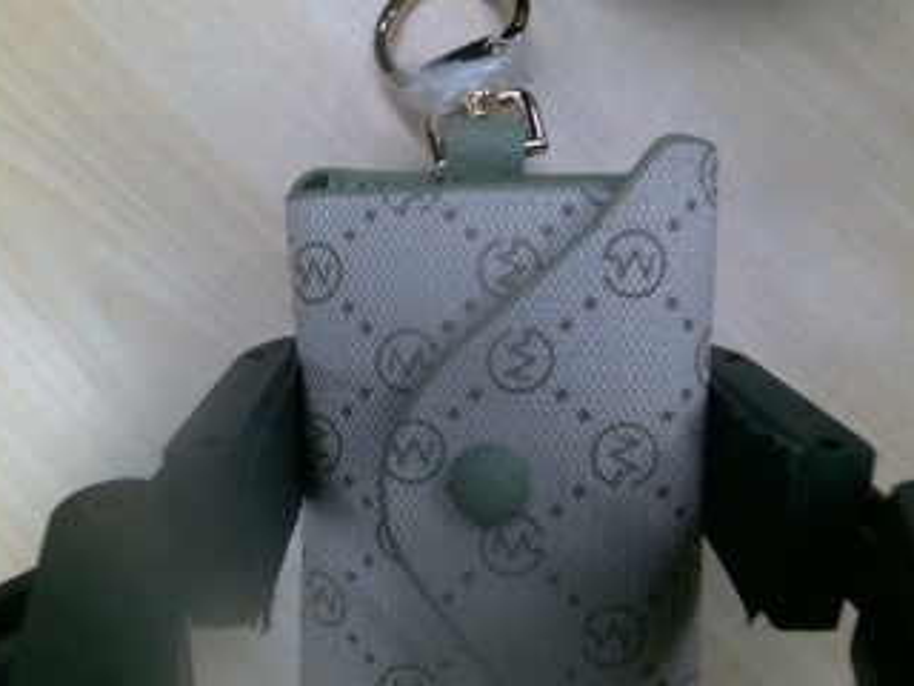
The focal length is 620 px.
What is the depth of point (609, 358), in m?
0.076
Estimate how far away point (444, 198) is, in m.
0.077
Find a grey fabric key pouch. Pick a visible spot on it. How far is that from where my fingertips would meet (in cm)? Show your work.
Where the fingertips would meet: pixel (479, 378), depth ≈ 11.2 cm
Grey fabric key pouch: pixel (504, 298), depth ≈ 7.8 cm
Ahead = object depth - fingertip depth = 7.8 - 11.2 = -3.4 cm
Right of the fingertips ≈ 0.0 cm
Down from the fingertips ≈ -1.2 cm
Distance = sqrt(ahead^2 + right^2 + down^2) = sqrt((-3.4)^2 + 0.0^2 + (-1.2)^2) = 3.6 cm
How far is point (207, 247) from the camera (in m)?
0.123
